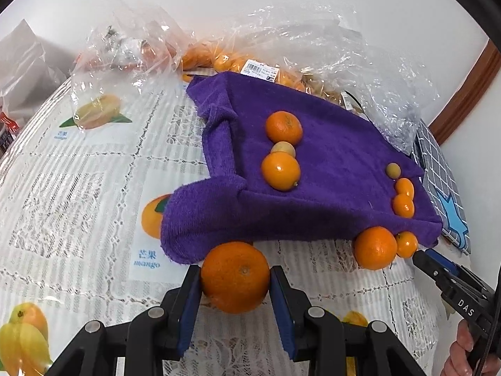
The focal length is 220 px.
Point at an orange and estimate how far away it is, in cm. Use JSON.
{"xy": [235, 270], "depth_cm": 10.6}
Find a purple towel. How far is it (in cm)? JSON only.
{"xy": [343, 195], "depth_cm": 21.5}
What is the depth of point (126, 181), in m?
0.16
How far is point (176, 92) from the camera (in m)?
0.24
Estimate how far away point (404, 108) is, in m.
0.27
